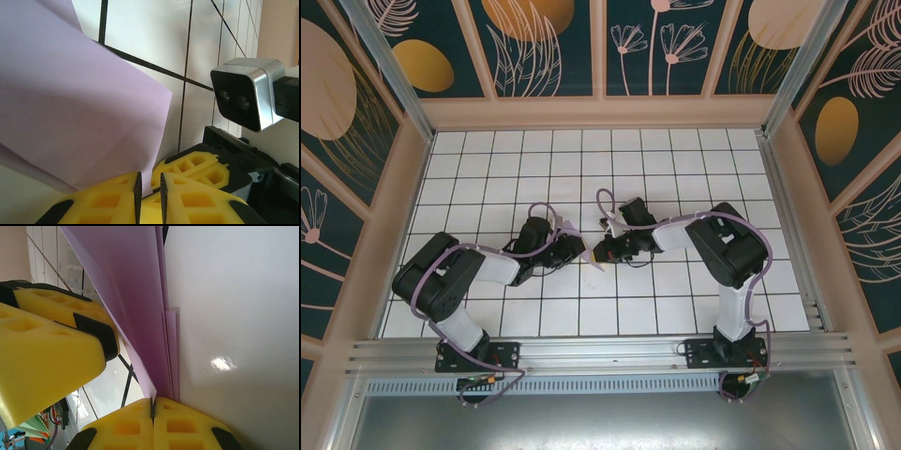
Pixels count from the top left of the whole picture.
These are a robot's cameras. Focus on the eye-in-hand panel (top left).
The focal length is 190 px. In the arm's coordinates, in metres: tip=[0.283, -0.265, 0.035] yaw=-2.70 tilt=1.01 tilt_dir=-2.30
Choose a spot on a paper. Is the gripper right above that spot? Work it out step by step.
Paper: at (79, 107)
Spot straight below the gripper: (113, 167)
Gap right in the image ≈ -0.021 m
Gap up in the image ≈ 0.038 m
Image right, in the arm's axes = (cos(yaw), sin(yaw)) = (cos(-2.70), sin(-2.70)) = (-0.904, -0.427)
Image up, in the arm's axes = (-sin(yaw), cos(yaw)) = (0.427, -0.904)
Move = gap right × image right + gap up × image up = -0.021 × (-0.904, -0.427) + 0.038 × (0.427, -0.904) = (0.035, -0.025) m
Target = tip + move = (0.283, -0.265) + (0.035, -0.025) = (0.318, -0.290) m
Distance to move = √(0.035² + (-0.025)²) = 0.043 m
Lined up (within 0.02 m)? 0.043 ≥ 0.02, so no
